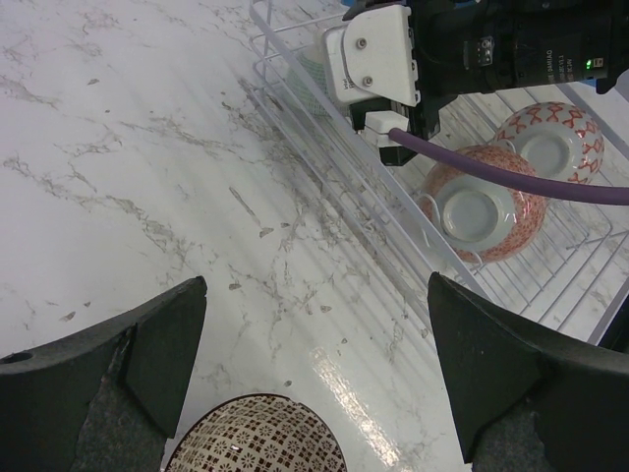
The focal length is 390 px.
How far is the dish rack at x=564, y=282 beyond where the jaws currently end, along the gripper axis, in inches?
6.9 inches.
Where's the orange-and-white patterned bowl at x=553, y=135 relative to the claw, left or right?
Right.
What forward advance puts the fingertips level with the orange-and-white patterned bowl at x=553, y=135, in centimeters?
25.6 centimeters.
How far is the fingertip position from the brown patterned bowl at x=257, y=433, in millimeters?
186 millimeters.
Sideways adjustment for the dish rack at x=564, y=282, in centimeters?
Right by 30.3 centimeters.
